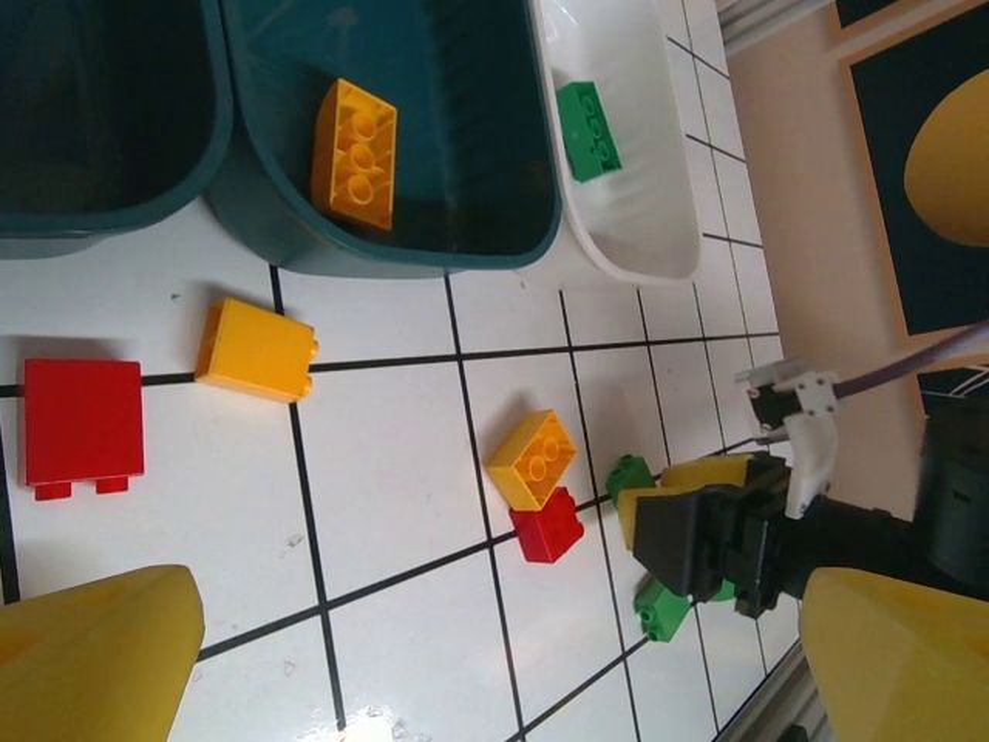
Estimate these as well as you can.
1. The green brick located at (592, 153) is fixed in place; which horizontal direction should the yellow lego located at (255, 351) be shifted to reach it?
Right.
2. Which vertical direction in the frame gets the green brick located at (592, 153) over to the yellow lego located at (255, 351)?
Down.
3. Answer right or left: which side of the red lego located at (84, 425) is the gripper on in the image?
Right.
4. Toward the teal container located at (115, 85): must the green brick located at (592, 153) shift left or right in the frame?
Left.
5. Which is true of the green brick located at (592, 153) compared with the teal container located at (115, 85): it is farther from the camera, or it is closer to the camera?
Farther.
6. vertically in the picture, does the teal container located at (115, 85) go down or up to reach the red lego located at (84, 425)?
Down.
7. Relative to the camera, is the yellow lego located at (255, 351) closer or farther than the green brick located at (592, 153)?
Closer.
